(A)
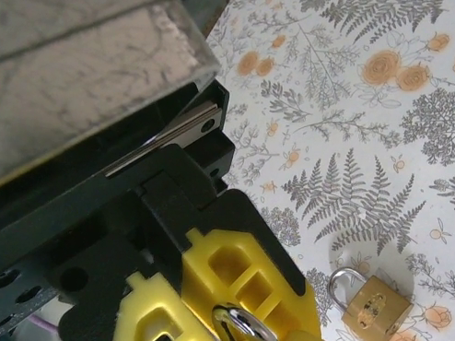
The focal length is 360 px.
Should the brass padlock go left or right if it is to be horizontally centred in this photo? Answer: left
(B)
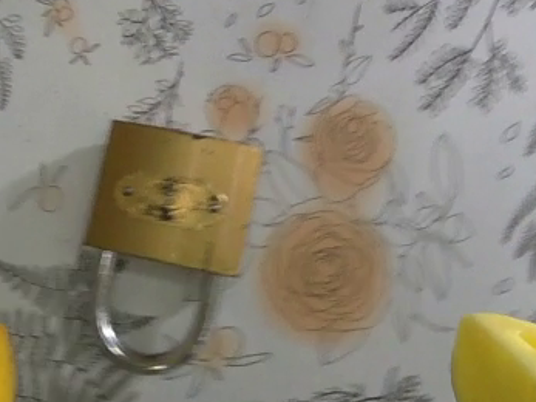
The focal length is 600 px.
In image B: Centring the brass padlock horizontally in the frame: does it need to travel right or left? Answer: right
